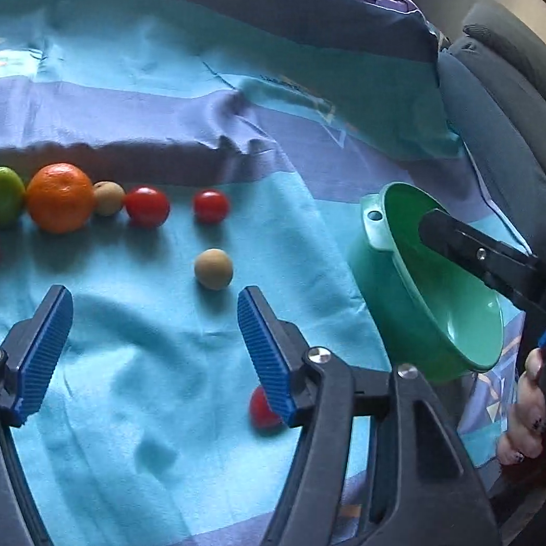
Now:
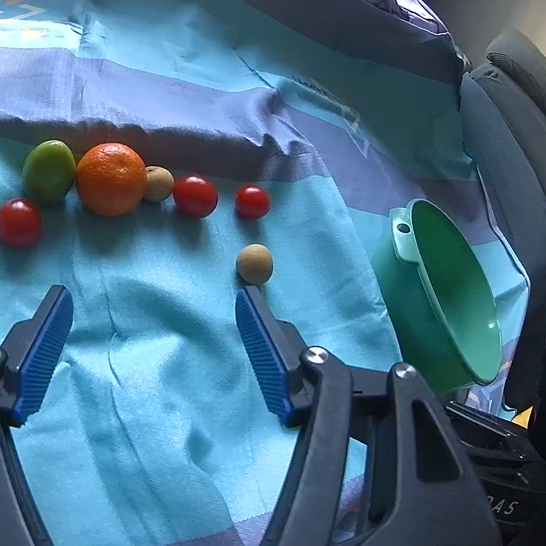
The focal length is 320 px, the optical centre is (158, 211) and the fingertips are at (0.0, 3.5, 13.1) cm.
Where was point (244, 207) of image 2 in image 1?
[202, 213]
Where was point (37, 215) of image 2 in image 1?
out of view
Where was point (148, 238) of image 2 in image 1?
[103, 251]
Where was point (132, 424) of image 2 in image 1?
[82, 434]
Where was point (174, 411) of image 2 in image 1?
[125, 422]
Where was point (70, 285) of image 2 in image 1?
[25, 303]
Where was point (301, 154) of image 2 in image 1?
[262, 151]
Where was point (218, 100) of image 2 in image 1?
[175, 108]
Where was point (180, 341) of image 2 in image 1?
[136, 351]
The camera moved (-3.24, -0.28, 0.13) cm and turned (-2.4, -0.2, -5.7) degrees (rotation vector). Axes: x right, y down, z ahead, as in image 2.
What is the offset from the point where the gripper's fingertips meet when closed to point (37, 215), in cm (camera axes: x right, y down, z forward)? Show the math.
Match in image 1: out of view, so can't triangulate
Depth ≈ 17.3 cm
Right of the camera ≈ -6.9 cm
Down from the camera ≈ 0.3 cm
Offset = (right, down, depth) - fingertips = (-6.9, 0.3, 17.3) - (0.0, 3.5, 13.1) = (-6.9, -3.2, 4.2) cm
Between the fingers? no
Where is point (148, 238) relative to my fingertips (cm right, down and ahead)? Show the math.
Match in image 1: (103, 251)
Lens distortion: small
With the camera's turn undone = (103, 251) rotated by (2.4, 0.2, 5.7) degrees = (101, 232)
Parallax in x = 101 - 148 = -47 px
Pixels from centre = 101 - 158 = -57 px
Depth = (focal length · move right - pixels from centre · move ahead) / parallax = (320 · (-3.24) - (-57) · 0.13) / (-47) = (-1036.8 - (-7.41)) / (-47) = -1029.39 / (-47) = 21.9 cm
Right of the camera = (x - centre x) · depth / focal length = (148 - 158) · 21.9 / 320 = -0.7 cm
Down from the camera = (y - centre y) · depth / focal length = (238 - 211) · 21.9 / 320 = 1.8 cm
Offset = (right, down, depth) - fingertips = (-0.7, 1.8, 21.9) - (0.0, 3.5, 13.1) = (-0.7, -1.7, 8.8) cm
Between the fingers? no
